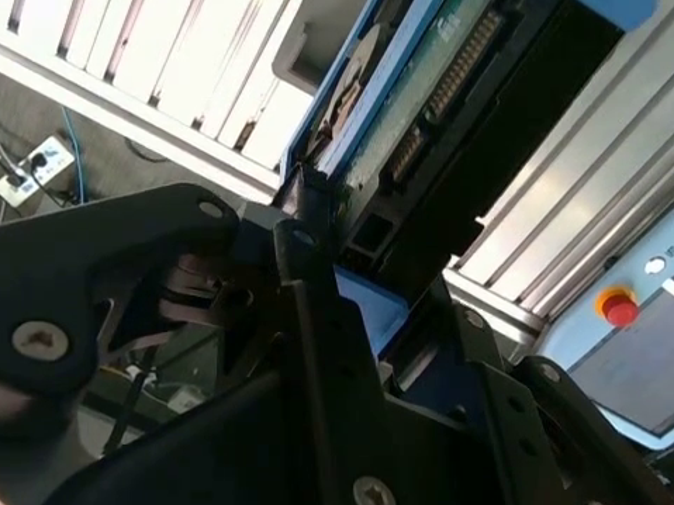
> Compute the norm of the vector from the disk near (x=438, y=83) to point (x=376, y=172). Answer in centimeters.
2.4 cm
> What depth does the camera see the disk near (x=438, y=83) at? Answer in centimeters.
11.8 cm
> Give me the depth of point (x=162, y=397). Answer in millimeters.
1765 mm
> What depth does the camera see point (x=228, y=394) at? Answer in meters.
0.078 m
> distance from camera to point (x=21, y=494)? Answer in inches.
2.3 in
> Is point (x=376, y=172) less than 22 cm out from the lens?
Yes
